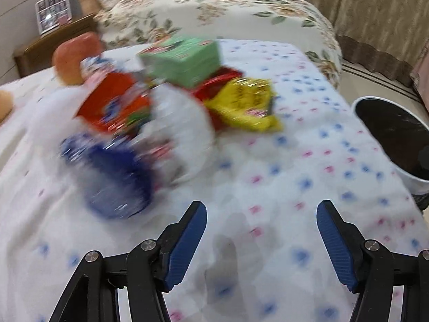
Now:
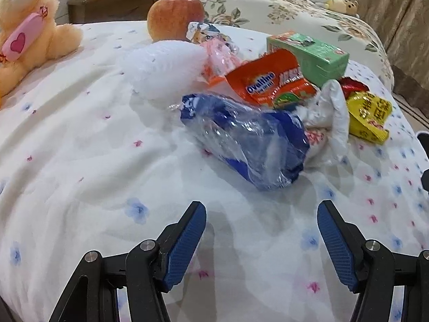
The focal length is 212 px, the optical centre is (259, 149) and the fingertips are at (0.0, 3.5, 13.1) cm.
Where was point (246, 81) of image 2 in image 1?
[97, 115]
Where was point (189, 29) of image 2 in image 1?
[82, 68]
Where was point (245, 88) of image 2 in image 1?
[99, 121]
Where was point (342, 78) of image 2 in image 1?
[217, 69]
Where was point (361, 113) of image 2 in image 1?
[235, 104]
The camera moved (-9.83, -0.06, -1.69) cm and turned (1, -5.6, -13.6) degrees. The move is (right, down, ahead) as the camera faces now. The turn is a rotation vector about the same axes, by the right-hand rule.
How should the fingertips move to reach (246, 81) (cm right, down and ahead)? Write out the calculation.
Same point in image 1: (97, 115)
Lens distortion: too large to triangulate
Depth by eye ≈ 16.1 cm
Right of the camera ≈ -1.1 cm
Down from the camera ≈ -5.4 cm
Offset = (right, down, depth) - fingertips = (-1.1, -5.4, 16.1) - (0.0, 3.5, 13.1) = (-1.1, -8.9, 3.0) cm
Is that point where the fingertips would close? no
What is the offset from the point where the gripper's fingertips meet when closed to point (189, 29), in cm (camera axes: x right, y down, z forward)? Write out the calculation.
Same point in image 1: (82, 68)
Lens distortion: too large to triangulate
Depth by eye ≈ 24.0 cm
Right of the camera ≈ -9.4 cm
Down from the camera ≈ -16.1 cm
Offset = (right, down, depth) - fingertips = (-9.4, -16.1, 24.0) - (0.0, 3.5, 13.1) = (-9.4, -19.6, 10.9) cm
Is that point where the fingertips would close? no
